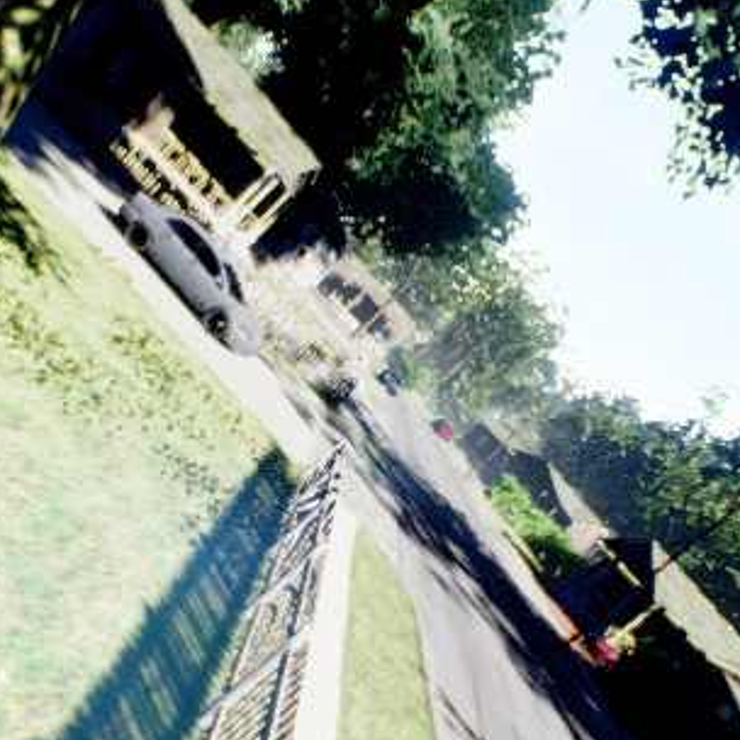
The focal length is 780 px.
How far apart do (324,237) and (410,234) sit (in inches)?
307

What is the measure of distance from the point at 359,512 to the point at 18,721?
1391 cm

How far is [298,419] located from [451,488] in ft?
84.8

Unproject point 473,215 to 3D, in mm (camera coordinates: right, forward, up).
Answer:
(5499, 44382, 8146)

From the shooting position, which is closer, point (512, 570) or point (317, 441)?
point (317, 441)

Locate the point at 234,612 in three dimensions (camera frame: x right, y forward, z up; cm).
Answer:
(-159, 874, -284)

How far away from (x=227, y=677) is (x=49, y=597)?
203 cm

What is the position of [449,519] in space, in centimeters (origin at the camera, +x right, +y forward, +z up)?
(331, 3285, -648)

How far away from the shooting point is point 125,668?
6.18 metres

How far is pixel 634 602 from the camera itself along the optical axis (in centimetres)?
5344

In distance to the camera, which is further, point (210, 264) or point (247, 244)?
point (247, 244)

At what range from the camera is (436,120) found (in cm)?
4240

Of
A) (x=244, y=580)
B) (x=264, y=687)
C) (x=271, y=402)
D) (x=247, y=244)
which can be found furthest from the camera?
(x=247, y=244)

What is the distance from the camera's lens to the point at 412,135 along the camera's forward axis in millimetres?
40460

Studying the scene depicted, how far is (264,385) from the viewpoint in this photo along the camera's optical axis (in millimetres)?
21230

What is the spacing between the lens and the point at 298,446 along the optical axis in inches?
741

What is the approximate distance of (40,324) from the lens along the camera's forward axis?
35.2 feet

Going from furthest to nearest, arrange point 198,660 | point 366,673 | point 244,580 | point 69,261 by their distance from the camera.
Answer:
point 69,261, point 366,673, point 244,580, point 198,660

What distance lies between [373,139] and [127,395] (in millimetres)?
33481

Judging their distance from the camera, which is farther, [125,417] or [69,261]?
[69,261]

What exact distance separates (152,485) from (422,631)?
7218mm

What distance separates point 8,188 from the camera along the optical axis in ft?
49.3

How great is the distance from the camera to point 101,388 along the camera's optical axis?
10841 millimetres
